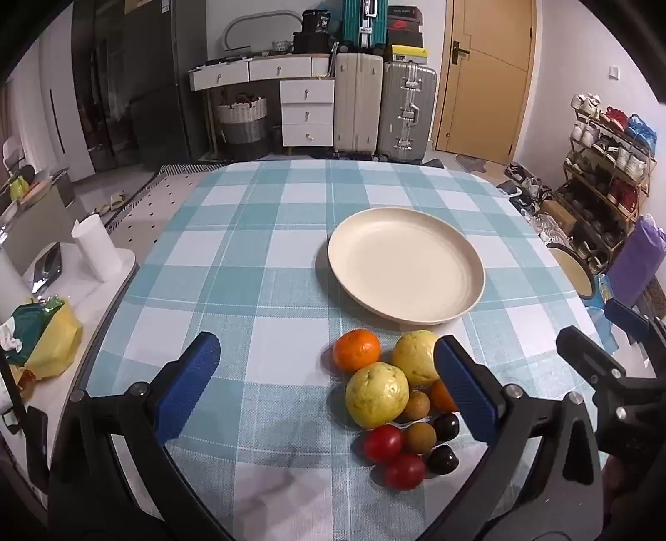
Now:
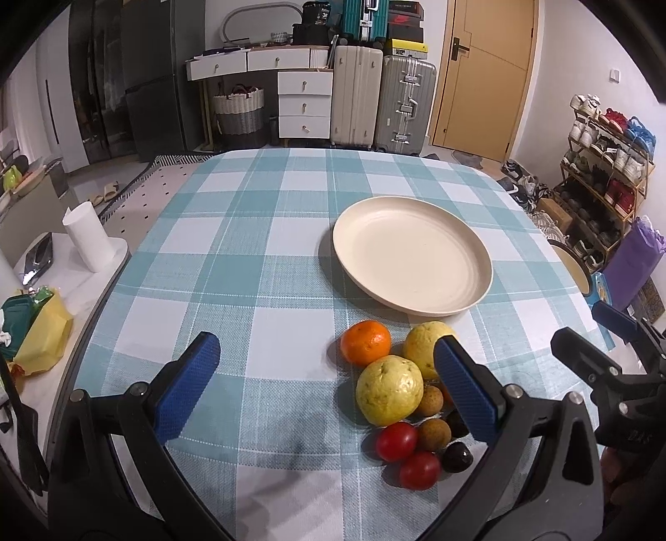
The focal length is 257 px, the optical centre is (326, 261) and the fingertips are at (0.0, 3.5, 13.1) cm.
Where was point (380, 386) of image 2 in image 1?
[366, 391]
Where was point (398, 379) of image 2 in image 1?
[382, 385]
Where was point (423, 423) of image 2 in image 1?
[409, 426]
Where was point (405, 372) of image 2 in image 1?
[389, 378]
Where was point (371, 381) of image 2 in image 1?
[358, 386]
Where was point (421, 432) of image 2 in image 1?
[407, 435]
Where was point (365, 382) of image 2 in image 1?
[352, 387]
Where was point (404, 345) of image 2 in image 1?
[393, 353]
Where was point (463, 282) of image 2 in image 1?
[456, 290]
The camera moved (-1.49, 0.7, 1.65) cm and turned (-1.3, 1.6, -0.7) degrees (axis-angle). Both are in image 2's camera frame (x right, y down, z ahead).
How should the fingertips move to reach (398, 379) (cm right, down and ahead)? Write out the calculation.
In image 1: (382, 385)
Lens distortion: large, but it has little effect on this depth
Corrected for the turn = (382, 385) rotated by (1.3, -1.6, 0.7) degrees = (373, 378)
Shift in x = 373 - 398 = -25 px
Pixels from centre = 373 - 326 = 47 px
Depth = (focal length * move right - pixels from centre * move ahead) / shift = (257 * (-1.49) - 47 * 1.65) / (-25) = (-382.93 - 77.55) / (-25) = -460.48 / (-25) = 18.4 cm
Right of the camera ≈ 5.7 cm
Down from the camera ≈ 9.5 cm
Offset = (right, down, depth) - fingertips = (5.7, 9.5, 18.4) - (0.0, 3.5, 13.1) = (5.7, 6.0, 5.3) cm
Would closing now pinch that exact spot? no
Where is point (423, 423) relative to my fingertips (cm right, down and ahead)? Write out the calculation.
In image 1: (409, 426)
Lens distortion: too large to triangulate
Estimated depth ≈ 17.4 cm
Right of the camera ≈ 8.2 cm
Down from the camera ≈ 13.7 cm
Offset = (right, down, depth) - fingertips = (8.2, 13.7, 17.4) - (0.0, 3.5, 13.1) = (8.2, 10.2, 4.3) cm
Would closing now pinch that exact spot? no
